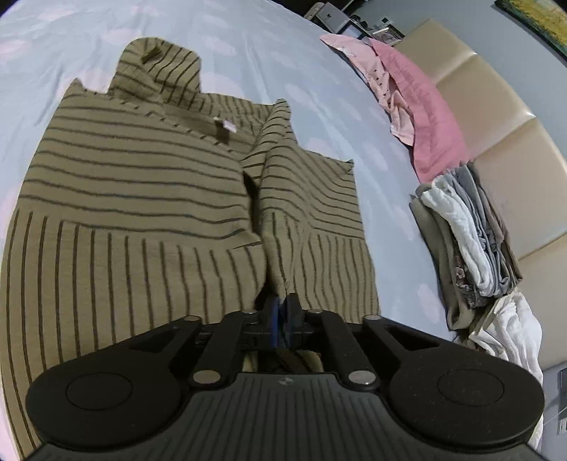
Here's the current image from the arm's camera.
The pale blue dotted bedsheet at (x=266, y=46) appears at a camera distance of 48 centimeters.
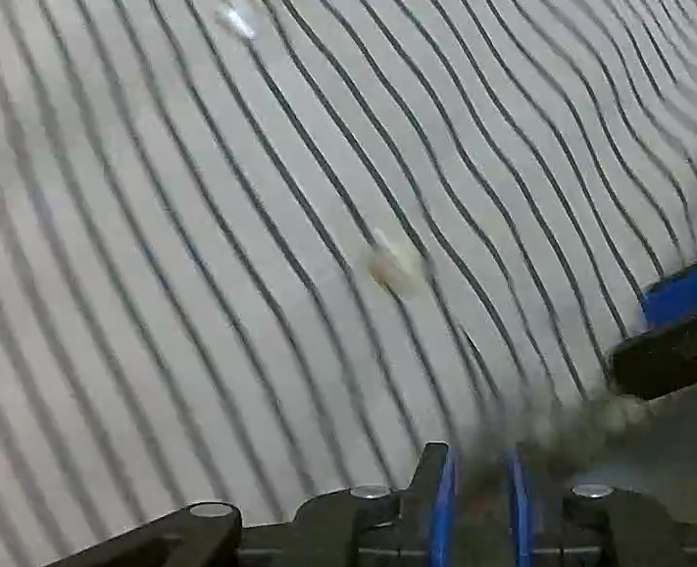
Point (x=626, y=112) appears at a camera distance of 29 centimeters.
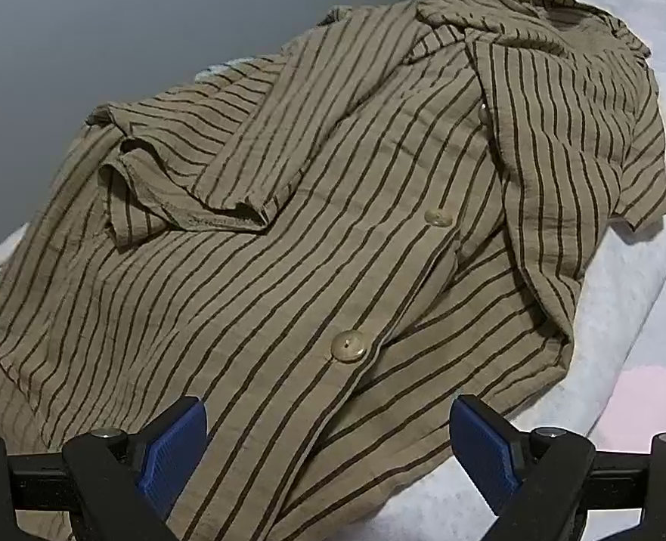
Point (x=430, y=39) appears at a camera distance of 24 centimeters.
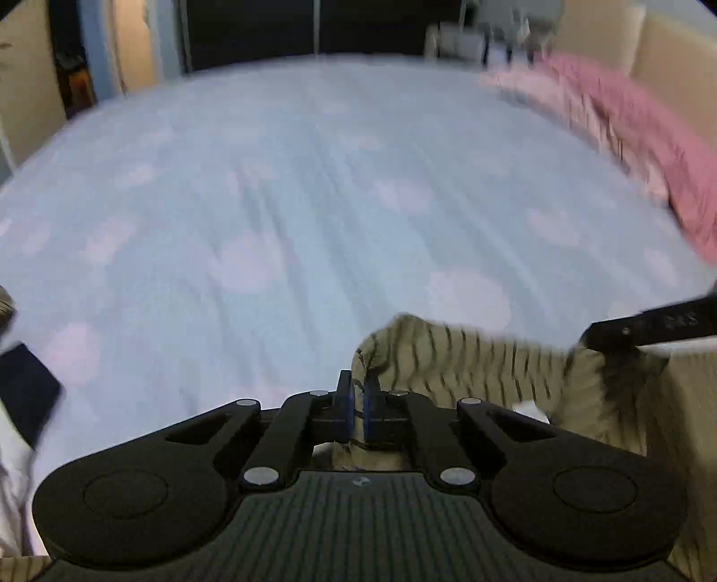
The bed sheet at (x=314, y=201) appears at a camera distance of 34 centimeters.
